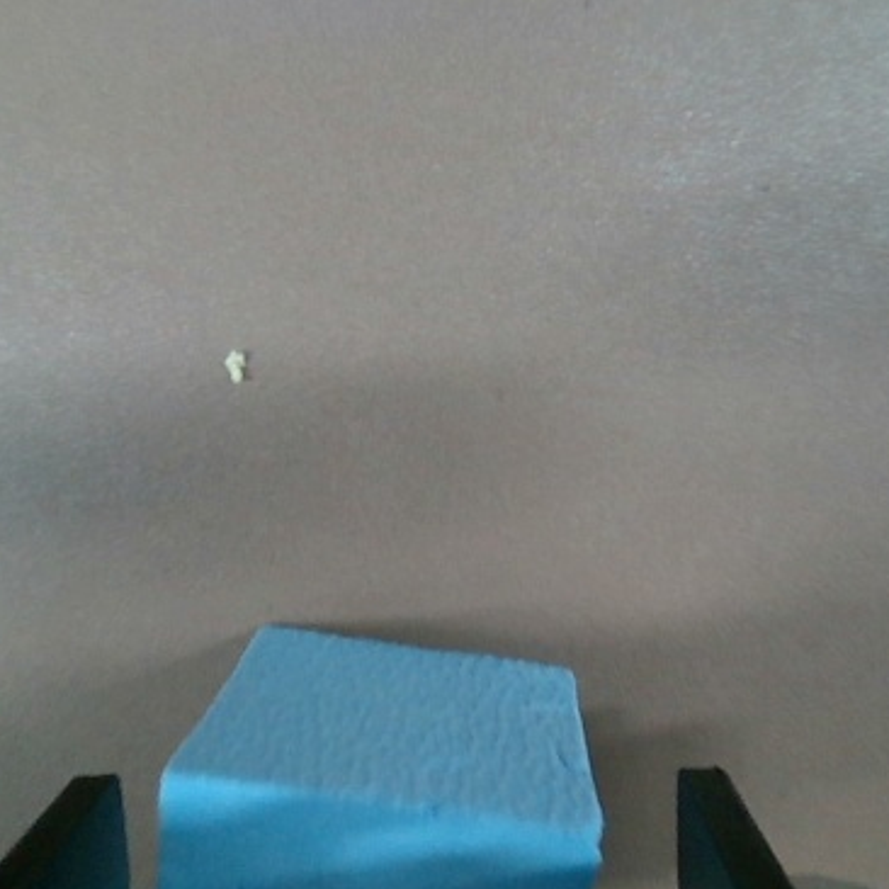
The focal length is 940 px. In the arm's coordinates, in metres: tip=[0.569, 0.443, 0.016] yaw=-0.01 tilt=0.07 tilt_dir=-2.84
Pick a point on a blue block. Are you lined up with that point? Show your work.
Blue block: at (382, 834)
Where the gripper would land: (403, 790)
Gap right in the picture ≈ 0.003 m
Gap up in the picture ≈ 0.016 m, after correcting for the viewing angle (in raw pixels, the point is below the landing spot)
Picture right, in the arm's axes = (cos(yaw), sin(yaw)) = (cos(-0.01), sin(-0.01)) = (1.000, -0.010)
Picture up, in the arm's axes = (-sin(yaw), cos(yaw)) = (0.010, 1.000)
Move = gap right · picture right + gap up · picture up = 0.003 · (1.000, -0.010) + 0.016 · (0.010, 1.000) = (0.003, 0.016) m
Target = tip + move = (0.569, 0.443) + (0.003, 0.016) = (0.572, 0.459) m
Length of the move = √(0.003² + 0.016²) = 0.016 m
Lined up (within 0.02 m)? 0.016 < 0.02, so yes
